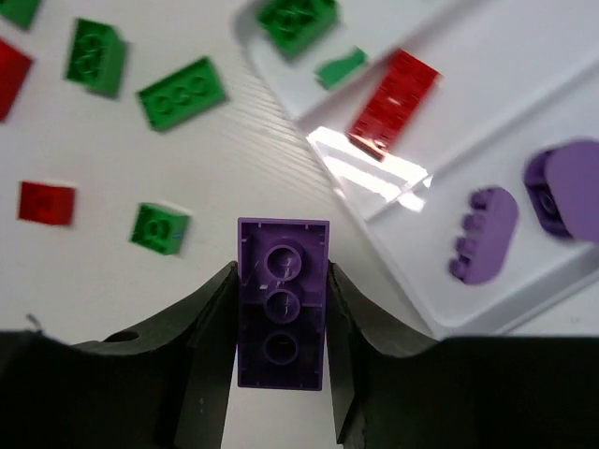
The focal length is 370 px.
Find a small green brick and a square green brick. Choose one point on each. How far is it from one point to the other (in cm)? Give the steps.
Small green brick: at (159, 229), depth ≈ 27.6 cm
Square green brick: at (96, 58), depth ≈ 27.5 cm
Offset across the image ≈ 13.8 cm
Depth offset = 27.6 − 27.5 = 0.1 cm
Straight-line distance = √(offset across the image² + depth offset²) = √(13.8² + 0.1²) = 13.8 cm
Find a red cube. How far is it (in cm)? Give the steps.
Position in the image: (47, 205)
Opposite edges: (43, 223), (48, 185)
Span in pixels = √((48 − 43)² + (223 − 185)²) = 38 px
Physical span ≈ 3.0 cm
Depth = focal length × physical span ÷ span in pixels = 370 × 3.0 ÷ 38 = 29.2 cm
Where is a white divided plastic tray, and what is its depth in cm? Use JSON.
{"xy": [517, 93], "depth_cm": 24.4}
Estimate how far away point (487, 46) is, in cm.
24.5
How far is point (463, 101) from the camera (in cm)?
25.0
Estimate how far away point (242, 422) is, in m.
0.297
